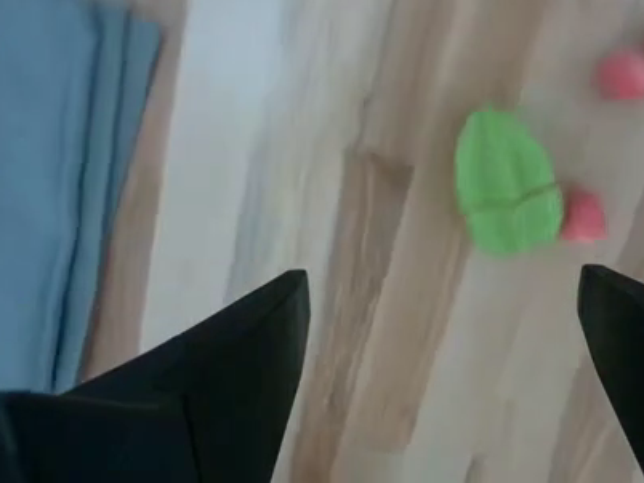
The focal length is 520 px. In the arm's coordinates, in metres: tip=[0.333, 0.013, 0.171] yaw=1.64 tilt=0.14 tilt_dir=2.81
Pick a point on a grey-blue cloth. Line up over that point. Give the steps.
Grey-blue cloth: at (16, 61)
Where the gripper would land: (395, 164)
Gap right in the image ≈ -0.184 m
Gap up in the image ≈ 0.056 m
Image right, in the arm's axes = (cos(yaw), sin(yaw)) = (cos(1.64), sin(1.64)) = (-0.069, 0.998)
Image up, in the arm's axes = (-sin(yaw), cos(yaw)) = (-0.998, -0.069)
Move = gap right · image right + gap up · image up = -0.184 · (-0.069, 0.998) + 0.056 · (-0.998, -0.069) = (-0.043, -0.187) m
Goal = tip + move = (0.333, 0.013) + (-0.043, -0.187) = (0.290, -0.174) m
Distance to move = √((-0.043)² + (-0.187)²) = 0.192 m
Lined up before the move (within 0.02 m)? 0.192 ≥ 0.02, so no
